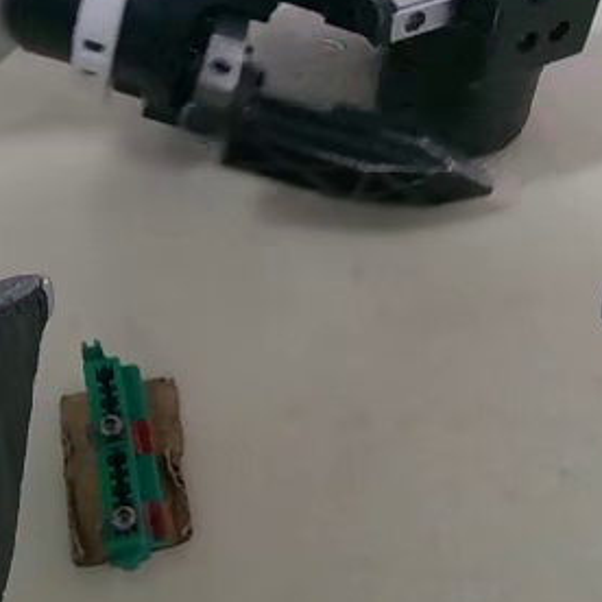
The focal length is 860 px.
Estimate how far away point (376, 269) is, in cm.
22.9
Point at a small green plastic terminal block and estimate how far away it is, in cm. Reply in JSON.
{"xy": [129, 474], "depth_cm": 18.2}
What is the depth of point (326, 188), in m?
0.237
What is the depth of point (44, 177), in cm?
25.2
